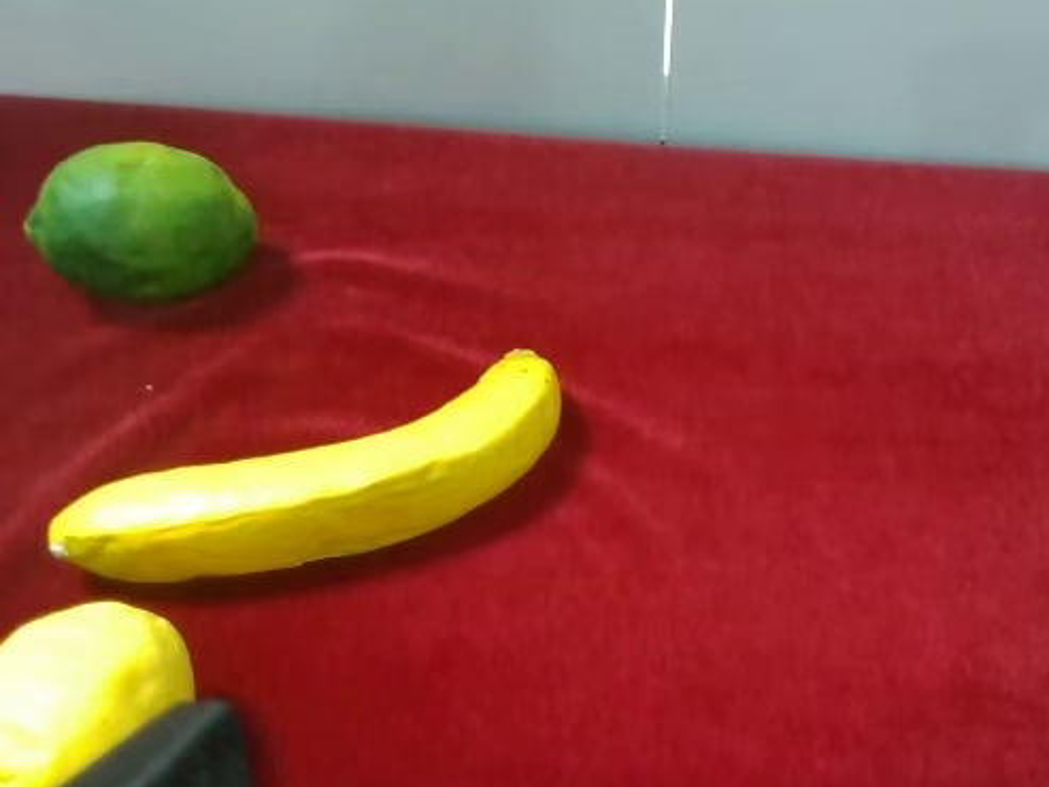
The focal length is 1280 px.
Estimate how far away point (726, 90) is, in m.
0.669
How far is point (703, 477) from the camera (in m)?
0.504
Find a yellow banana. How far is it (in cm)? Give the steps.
Location: (362, 494)
Edges: (85, 567), (558, 413)
Size in the image = sqrt((558 - 85)^2 + (567 - 413)^2) = 497 px
Physical size ≈ 17.4 cm
Distance from the camera = focal length * physical size / size in the image = 1280 * 17.4 / 497 = 44.8 cm
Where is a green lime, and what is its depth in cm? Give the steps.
Location: (130, 218)
Edges: (140, 143), (140, 298)
Size in the image = 298 - 143 = 155 px
Physical size ≈ 6.3 cm
Distance from the camera = focal length * physical size / size in the image = 1280 * 6.3 / 155 = 52.0 cm
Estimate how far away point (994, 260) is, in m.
0.611
